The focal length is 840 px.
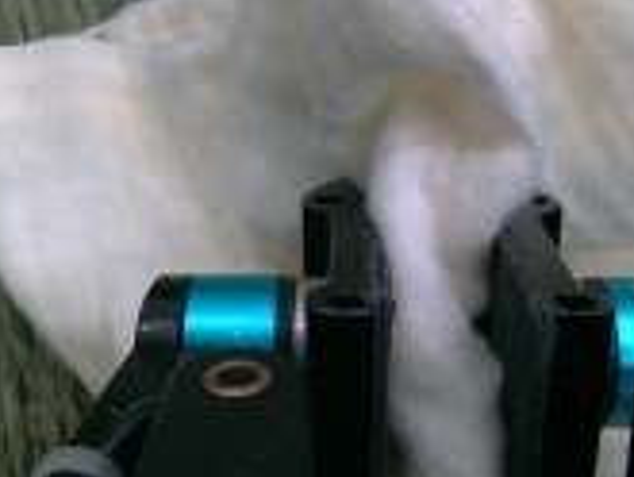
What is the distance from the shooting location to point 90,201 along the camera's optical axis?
0.422 feet

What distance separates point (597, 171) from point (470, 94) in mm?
32

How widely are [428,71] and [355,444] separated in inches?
1.77

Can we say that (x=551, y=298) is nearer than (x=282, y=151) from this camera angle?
Yes

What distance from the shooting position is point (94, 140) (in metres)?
0.13

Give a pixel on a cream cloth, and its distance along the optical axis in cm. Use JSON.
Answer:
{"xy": [451, 75], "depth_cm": 9.8}

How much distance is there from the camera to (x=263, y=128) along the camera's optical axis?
12.5 cm

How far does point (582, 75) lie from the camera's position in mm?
120

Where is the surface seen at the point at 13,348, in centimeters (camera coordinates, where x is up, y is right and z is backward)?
(-1.9, -5.3, -14.7)

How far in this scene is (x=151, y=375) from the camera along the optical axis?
0.259ft

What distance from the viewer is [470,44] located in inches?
3.79

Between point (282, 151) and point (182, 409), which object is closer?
point (182, 409)

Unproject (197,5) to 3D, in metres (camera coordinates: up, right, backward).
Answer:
(0.040, -0.021, -0.144)

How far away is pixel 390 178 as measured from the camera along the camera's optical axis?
0.326 feet

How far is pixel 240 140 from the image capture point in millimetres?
127

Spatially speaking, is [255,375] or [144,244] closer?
[255,375]

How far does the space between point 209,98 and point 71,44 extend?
0.03 metres
